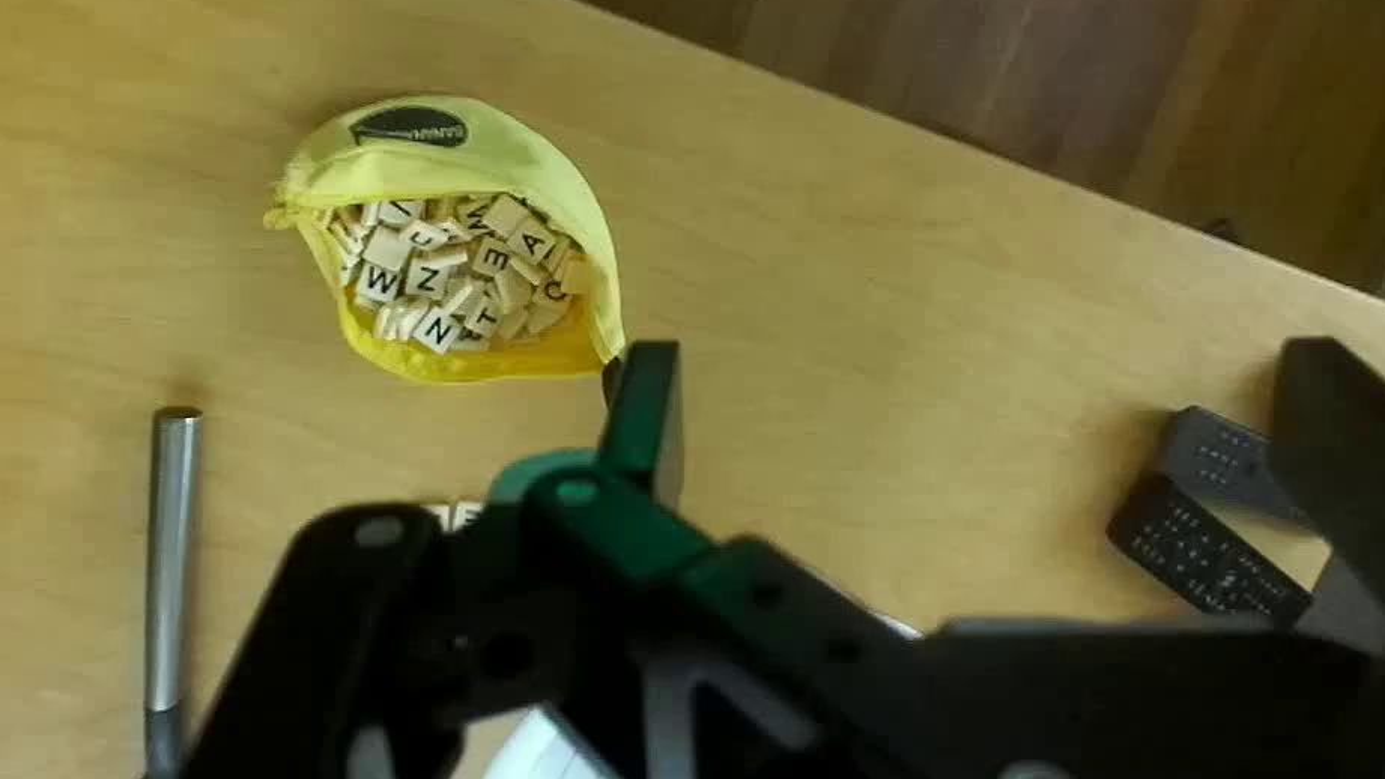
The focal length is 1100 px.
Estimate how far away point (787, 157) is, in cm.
59.0
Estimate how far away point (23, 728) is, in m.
0.58
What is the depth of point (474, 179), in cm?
50.9
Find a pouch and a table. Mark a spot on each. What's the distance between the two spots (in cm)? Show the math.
Pouch: at (453, 170), depth ≈ 50.6 cm
Table: at (32, 77), depth ≈ 50.1 cm
Gap across the image ≈ 19.4 cm
Depth gap = 50.6 − 50.1 = 0.5 cm
Distance = √(gap across the image² + depth gap²) = √(19.4² + 0.5²) = 19.4 cm
